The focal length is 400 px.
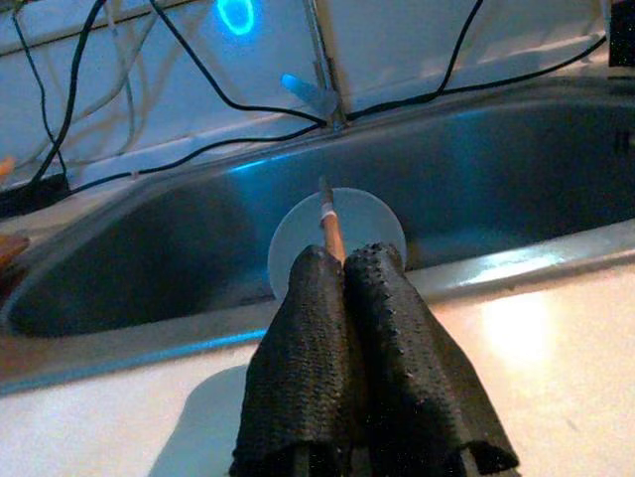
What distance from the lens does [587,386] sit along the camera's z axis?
3.83 inches

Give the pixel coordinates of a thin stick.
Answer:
(327, 224)

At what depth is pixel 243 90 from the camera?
0.55 metres

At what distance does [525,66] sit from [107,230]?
0.56m

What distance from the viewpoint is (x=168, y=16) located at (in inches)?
19.95

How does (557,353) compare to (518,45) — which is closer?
(557,353)

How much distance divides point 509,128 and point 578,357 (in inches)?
16.09

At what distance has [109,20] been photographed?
0.50 m

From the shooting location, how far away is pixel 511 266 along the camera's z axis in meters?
0.15

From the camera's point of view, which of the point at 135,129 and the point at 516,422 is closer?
the point at 516,422

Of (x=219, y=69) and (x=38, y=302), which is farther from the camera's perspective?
(x=219, y=69)

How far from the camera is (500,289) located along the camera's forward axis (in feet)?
0.46

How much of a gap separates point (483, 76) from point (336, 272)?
563mm

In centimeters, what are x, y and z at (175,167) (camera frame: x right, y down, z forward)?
(-21.0, -10.1, 58.4)

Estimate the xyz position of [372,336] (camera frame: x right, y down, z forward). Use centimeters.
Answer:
(1.0, 1.7, 6.8)

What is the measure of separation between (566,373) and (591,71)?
488mm

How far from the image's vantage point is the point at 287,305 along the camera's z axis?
74 mm

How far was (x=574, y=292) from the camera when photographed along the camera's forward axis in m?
0.13
